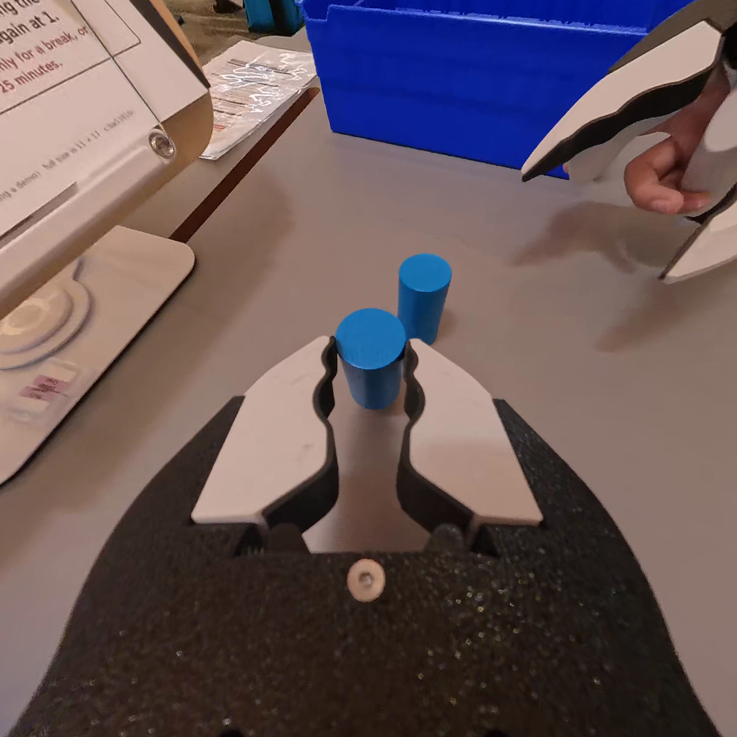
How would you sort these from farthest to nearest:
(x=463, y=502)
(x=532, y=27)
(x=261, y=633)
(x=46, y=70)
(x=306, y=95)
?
(x=306, y=95)
(x=532, y=27)
(x=46, y=70)
(x=463, y=502)
(x=261, y=633)

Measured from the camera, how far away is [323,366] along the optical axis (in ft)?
0.352

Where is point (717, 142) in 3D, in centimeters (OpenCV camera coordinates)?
(17.9, -11.6, 15.9)

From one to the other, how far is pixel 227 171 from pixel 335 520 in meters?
0.370

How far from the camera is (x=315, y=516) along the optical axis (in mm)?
74

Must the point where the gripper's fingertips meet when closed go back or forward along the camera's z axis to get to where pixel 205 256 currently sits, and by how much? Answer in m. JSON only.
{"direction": "forward", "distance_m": 0.135}

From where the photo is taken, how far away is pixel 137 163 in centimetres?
15.9

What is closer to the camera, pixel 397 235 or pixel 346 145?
pixel 397 235

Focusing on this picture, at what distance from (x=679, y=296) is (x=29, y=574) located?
45.2cm

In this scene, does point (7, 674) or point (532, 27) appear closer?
point (7, 674)

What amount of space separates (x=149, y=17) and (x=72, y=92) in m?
0.069

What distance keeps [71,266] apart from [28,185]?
16.6 centimetres

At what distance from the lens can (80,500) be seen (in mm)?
184

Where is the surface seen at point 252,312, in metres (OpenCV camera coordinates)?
(-0.092, -0.045, 0.245)

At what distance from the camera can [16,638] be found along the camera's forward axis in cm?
15.4

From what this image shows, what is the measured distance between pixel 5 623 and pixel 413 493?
0.775ft

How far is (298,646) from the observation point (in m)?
0.042

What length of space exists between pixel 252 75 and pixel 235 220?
1.034 feet

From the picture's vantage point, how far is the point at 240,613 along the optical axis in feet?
0.149

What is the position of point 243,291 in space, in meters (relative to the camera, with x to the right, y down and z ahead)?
(-0.104, -0.064, 0.256)

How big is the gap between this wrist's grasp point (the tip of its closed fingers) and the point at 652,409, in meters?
0.187

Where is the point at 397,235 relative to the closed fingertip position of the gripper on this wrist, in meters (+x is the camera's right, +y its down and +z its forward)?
(0.027, -0.109, 0.135)

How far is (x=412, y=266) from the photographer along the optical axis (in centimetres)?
17.8

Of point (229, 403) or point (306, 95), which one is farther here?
point (306, 95)

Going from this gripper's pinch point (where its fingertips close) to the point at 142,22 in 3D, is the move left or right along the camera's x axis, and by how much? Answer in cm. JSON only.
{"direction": "left", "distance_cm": 12.2}

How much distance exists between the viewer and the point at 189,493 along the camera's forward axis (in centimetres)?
6.6

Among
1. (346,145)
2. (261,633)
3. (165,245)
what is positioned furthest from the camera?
(346,145)
